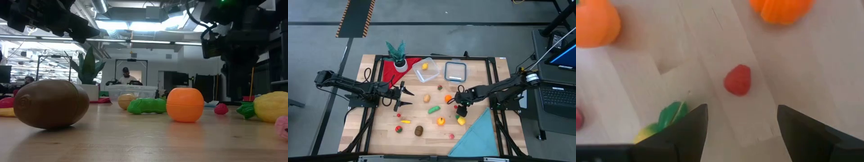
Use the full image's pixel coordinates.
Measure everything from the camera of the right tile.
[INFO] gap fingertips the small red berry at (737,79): 3.4 centimetres
